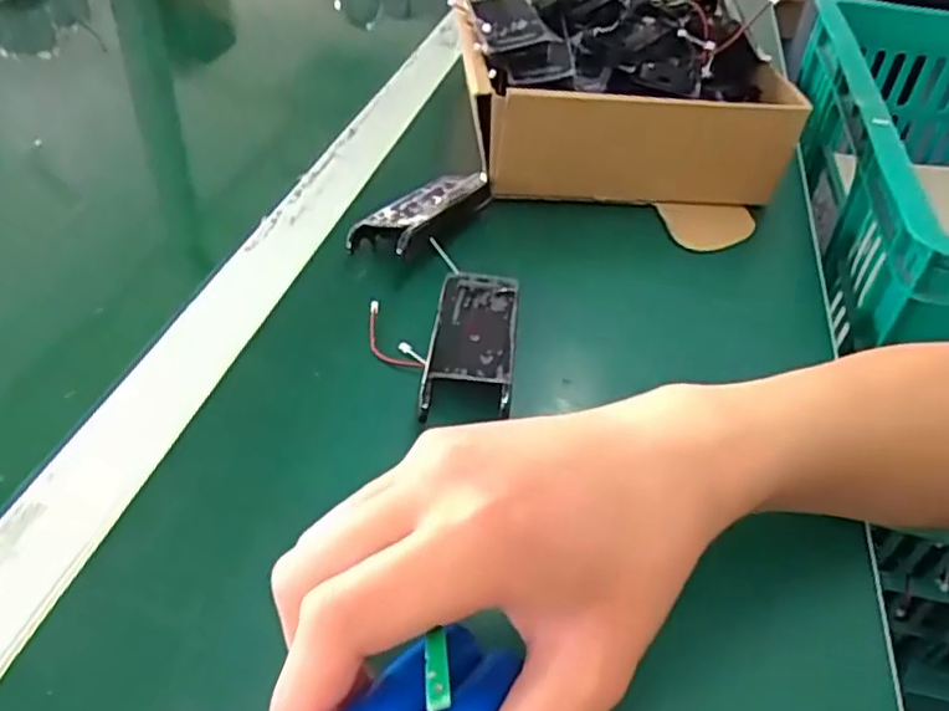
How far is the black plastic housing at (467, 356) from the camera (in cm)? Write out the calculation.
Edges: (514, 279), (500, 418)
Actual span ≈ 6.9 cm
Apparent span = √((514 - 500)² + (418 - 279)²) = 140 px
Focal length ≈ 740 px
Depth = focal length · actual span / apparent span = 740 · 6.9 / 140 = 36.5 cm
